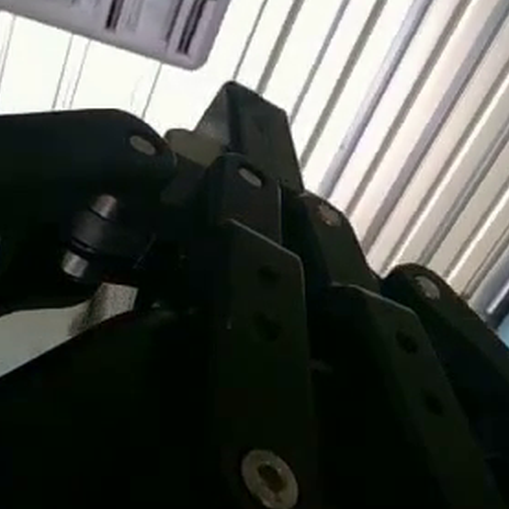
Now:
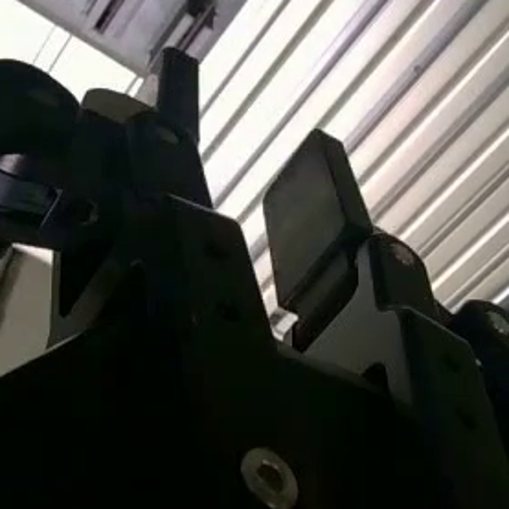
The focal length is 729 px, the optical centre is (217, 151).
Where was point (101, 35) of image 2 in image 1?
[115, 33]
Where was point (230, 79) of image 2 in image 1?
[252, 37]
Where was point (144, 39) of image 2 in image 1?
[157, 27]
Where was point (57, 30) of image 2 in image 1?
[76, 38]
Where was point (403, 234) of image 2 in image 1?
[459, 154]
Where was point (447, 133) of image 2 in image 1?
[478, 43]
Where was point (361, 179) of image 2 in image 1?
[403, 109]
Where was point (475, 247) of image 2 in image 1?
out of view
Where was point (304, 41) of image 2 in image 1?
out of view
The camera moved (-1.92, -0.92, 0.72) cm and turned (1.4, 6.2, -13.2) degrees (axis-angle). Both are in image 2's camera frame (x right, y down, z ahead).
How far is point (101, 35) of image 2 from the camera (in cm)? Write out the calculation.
In image 1: (115, 33)
Lens distortion: small
Without the rotation = (115, 33) rotated by (-1.4, -6.2, 13.2) degrees = (63, 19)
Disparity in x = 63 - 101 = -38 px
Pixels from centre = 63 - 217 = -154 px
Depth = (focal length * move right - pixels from centre * move ahead) / disparity = (729 * (-1.92) - (-154) * 0.72) / (-38) = (-1399.68 - (-110.88)) / (-38) = -1288.8 / (-38) = 33.9 cm
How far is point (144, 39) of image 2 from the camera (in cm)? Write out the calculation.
In image 1: (157, 27)
Lens distortion: small
Without the rotation = (157, 27) rotated by (-1.4, -6.2, 13.2) degrees = (106, 24)
Disparity in x = 106 - 144 = -38 px
Pixels from centre = 106 - 217 = -111 px
Depth = (focal length * move right - pixels from centre * move ahead) / disparity = (729 * (-1.92) - (-111) * 0.72) / (-38) = (-1399.68 - (-79.92)) / (-38) = -1319.76 / (-38) = 34.7 cm
